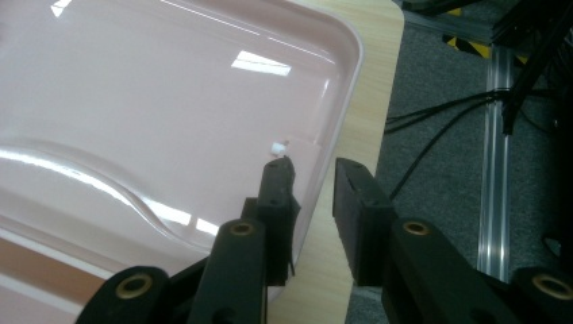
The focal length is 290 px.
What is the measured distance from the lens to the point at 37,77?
0.605 ft

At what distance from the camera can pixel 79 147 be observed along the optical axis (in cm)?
17.8

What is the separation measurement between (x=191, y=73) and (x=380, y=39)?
191mm

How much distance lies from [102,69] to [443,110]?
972 millimetres

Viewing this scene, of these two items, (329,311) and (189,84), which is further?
(329,311)

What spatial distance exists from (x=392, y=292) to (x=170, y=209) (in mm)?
139

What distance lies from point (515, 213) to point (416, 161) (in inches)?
12.64

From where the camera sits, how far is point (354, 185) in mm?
83

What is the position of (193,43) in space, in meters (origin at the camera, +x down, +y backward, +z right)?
(-0.073, -0.180, -0.057)

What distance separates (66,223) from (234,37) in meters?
0.148

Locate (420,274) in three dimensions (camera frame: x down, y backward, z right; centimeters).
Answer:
(2.0, -5.3, 2.4)

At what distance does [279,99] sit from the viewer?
0.573ft

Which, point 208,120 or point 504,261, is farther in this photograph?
point 504,261

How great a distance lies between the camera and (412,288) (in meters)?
0.054

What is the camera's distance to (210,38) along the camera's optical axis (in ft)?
0.590

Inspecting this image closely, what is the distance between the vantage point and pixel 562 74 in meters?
0.923

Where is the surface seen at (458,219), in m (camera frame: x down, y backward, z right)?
(0.167, -0.843, 0.500)

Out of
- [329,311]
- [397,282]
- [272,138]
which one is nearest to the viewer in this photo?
[397,282]

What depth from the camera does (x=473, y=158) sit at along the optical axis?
89.0 cm

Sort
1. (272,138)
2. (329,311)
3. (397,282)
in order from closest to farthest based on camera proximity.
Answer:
(397,282) < (272,138) < (329,311)

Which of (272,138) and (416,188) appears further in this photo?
(416,188)

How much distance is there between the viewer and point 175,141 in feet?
0.577

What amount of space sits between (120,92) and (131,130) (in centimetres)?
2.5
